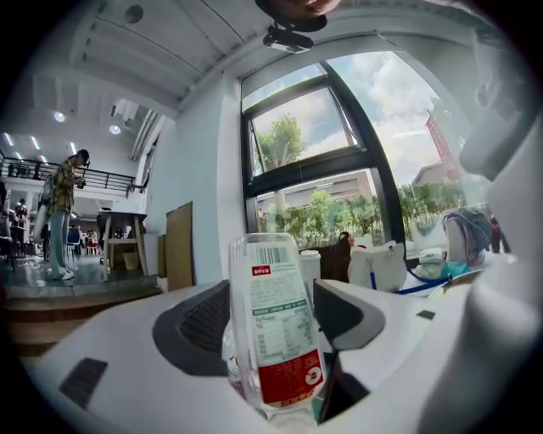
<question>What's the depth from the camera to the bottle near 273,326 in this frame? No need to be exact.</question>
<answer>9 centimeters</answer>
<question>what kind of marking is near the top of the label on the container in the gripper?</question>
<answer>there's a barcode made of thin dark vertical lines.</answer>
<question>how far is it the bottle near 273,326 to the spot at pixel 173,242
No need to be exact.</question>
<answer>132 centimeters</answer>
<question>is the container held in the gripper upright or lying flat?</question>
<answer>it's standing roughly upright.</answer>
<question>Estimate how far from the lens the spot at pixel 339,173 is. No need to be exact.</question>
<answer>70 centimeters</answer>
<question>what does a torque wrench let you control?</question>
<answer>it lets you control how tightly a bolt or nut is turned.</answer>
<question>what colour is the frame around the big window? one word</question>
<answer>black</answer>
